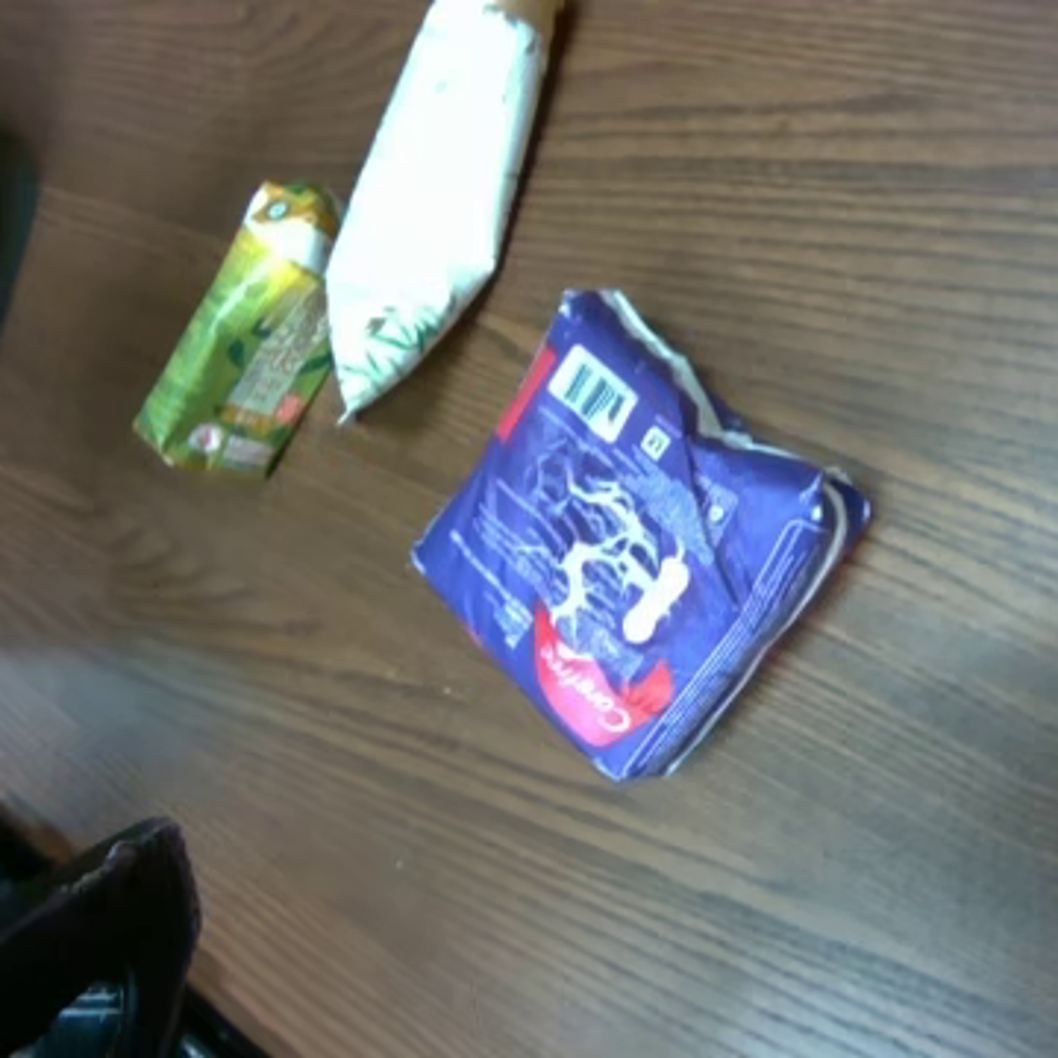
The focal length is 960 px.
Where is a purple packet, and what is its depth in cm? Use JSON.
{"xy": [636, 545], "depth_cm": 31.3}
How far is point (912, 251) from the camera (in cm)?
33.8
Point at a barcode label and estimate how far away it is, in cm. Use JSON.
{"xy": [589, 386], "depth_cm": 32.4}
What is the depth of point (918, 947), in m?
0.324
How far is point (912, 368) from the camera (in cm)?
33.6
